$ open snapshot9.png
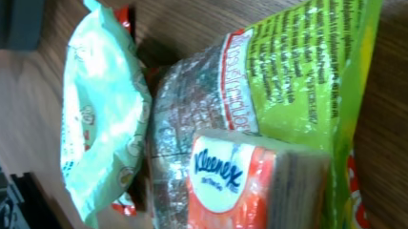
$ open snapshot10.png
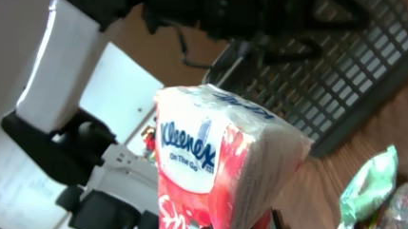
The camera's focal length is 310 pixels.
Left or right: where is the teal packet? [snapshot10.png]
right
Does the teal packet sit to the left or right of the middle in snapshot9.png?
left
